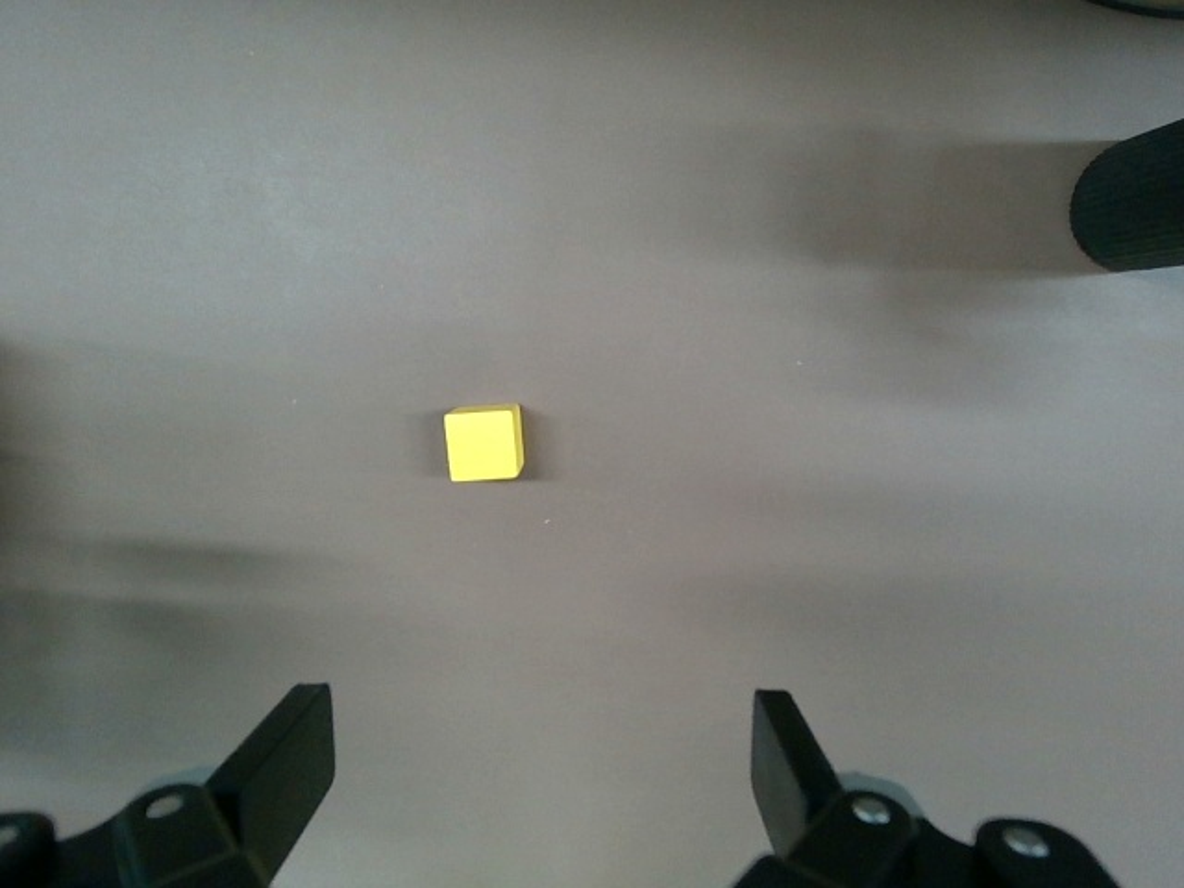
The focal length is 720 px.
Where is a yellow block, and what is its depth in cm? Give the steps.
Position in the image: (483, 435)
Edges: (481, 405), (487, 479)
Span in pixels = sqrt((487 - 481)**2 + (479 - 405)**2) = 74 px
Physical span ~ 5.3 cm
Distance from the camera = focal length * physical span / span in pixels = 720 * 5.3 / 74 = 51.6 cm
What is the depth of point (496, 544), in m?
0.58
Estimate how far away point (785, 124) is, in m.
0.52
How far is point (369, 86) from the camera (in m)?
0.52
